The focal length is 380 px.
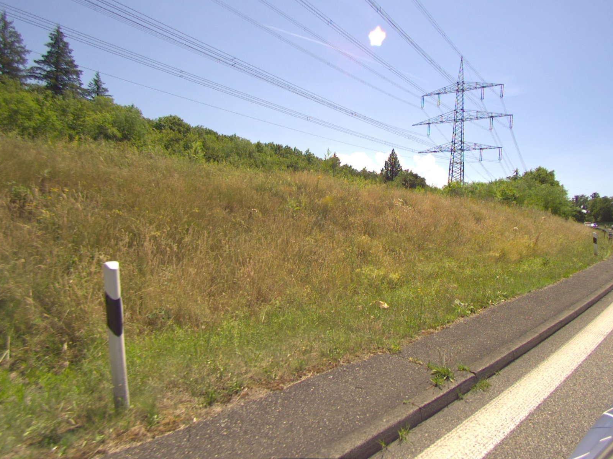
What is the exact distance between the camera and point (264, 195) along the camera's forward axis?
9272 millimetres

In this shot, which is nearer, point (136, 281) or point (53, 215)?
point (136, 281)

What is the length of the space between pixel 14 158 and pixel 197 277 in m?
3.98

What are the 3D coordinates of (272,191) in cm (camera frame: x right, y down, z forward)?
(-88, -95, 988)

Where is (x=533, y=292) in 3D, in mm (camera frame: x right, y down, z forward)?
(4485, 1202, 7478)

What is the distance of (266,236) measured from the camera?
7650 mm

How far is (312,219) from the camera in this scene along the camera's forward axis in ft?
31.3

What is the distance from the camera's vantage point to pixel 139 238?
6.34 m

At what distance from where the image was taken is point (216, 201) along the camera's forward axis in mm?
7897

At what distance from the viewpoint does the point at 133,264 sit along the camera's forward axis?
5552 millimetres

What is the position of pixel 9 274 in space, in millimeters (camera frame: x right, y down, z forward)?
(-3601, 529, 4662)

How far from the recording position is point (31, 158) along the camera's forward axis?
687 centimetres

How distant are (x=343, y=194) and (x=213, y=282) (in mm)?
6453

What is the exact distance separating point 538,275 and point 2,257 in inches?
416

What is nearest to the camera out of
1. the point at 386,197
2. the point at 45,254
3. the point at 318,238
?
the point at 45,254

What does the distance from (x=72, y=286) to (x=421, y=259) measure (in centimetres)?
829

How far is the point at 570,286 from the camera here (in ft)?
27.4

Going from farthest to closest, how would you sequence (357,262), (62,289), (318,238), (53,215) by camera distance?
(318,238) > (357,262) > (53,215) > (62,289)

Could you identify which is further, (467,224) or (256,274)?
(467,224)

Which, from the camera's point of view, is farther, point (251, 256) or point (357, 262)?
point (357, 262)

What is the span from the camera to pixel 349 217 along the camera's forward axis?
1029 centimetres

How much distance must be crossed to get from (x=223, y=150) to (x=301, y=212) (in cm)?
5604

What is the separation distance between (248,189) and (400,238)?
452 centimetres
